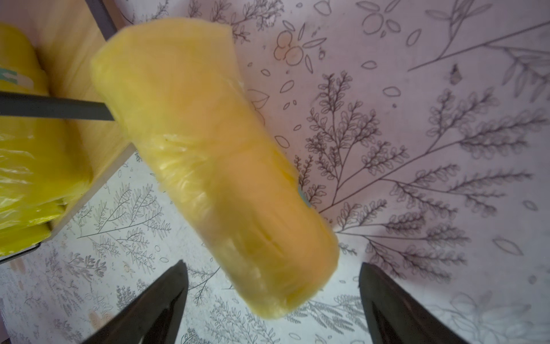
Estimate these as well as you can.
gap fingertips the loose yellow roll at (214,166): 5.9 cm
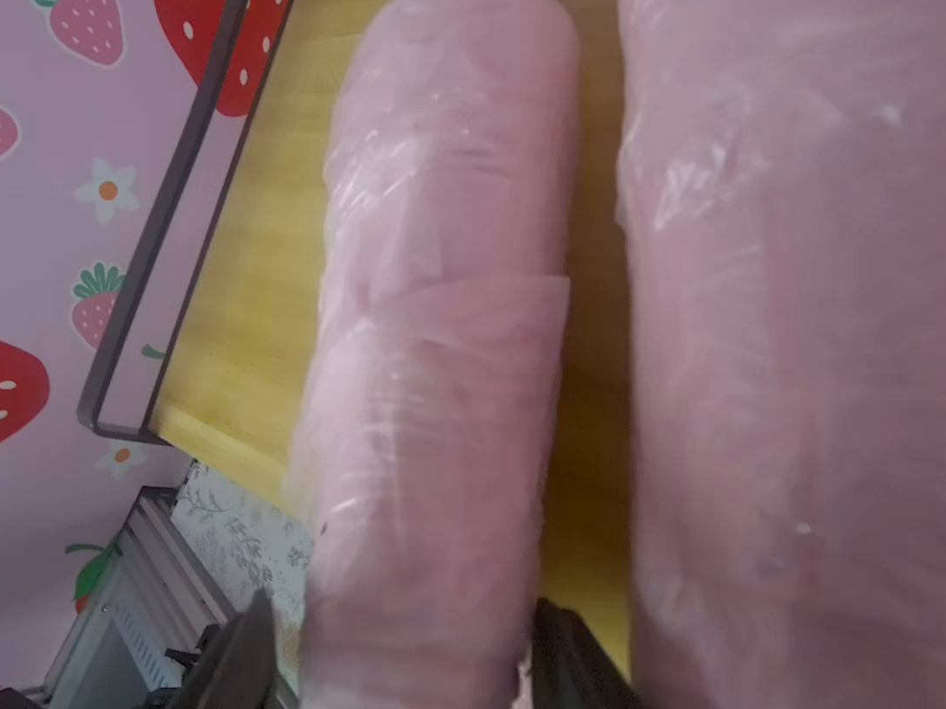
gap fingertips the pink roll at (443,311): 5.4 cm
